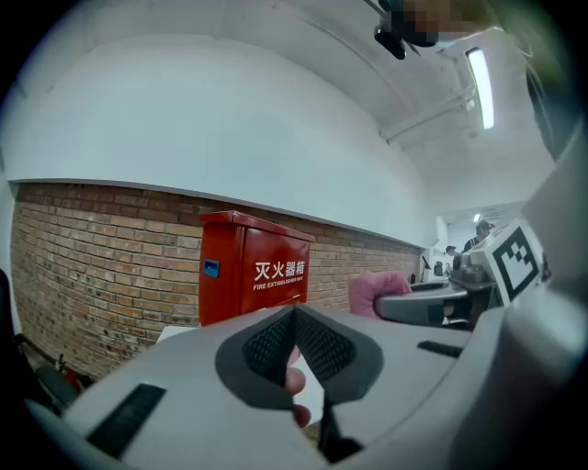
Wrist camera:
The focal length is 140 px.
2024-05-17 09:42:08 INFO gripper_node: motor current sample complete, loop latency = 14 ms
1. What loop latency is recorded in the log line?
14 ms
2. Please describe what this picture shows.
The picture shows a wide-angle indoor view past dark gripper fingers toward a red fire extinguisher box standing in front of a wall that is brick below and white above, with a pink object and a black-and-white square marker to the right.
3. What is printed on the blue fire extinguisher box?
The fire extinguisher box is red rather than blue, and it bears white Chinese characters with English text beneath them.
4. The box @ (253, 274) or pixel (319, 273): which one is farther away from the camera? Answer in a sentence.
From the camera's viewpoint, the farther of the box @ (253, 274) and pixel (319, 273) is pixel (319, 273).
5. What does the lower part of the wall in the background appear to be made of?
The lower part of the wall appears to be made of brick.
